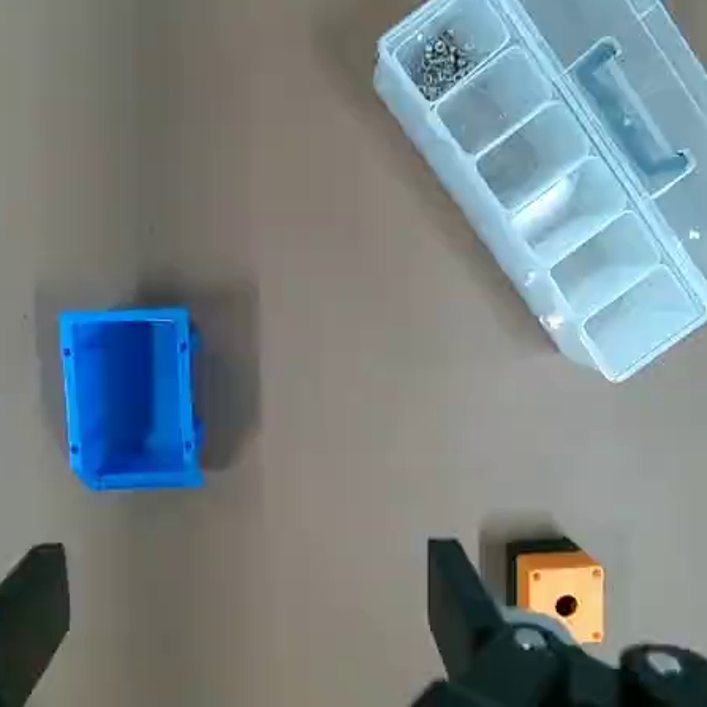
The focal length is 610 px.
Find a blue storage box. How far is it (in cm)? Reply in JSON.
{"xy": [128, 358], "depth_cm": 61.6}
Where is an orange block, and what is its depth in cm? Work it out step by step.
Pixel: (560, 584)
Opposite edges: (517, 597), (603, 597)
Size in the image = 603 - 517 = 86 px
True size ≈ 7.8 cm
Distance from the camera = focal length · true size / size in the image = 610 · 7.8 / 86 = 55.3 cm
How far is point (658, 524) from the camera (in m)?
0.64
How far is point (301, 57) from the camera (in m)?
0.59
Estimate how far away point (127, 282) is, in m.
0.61
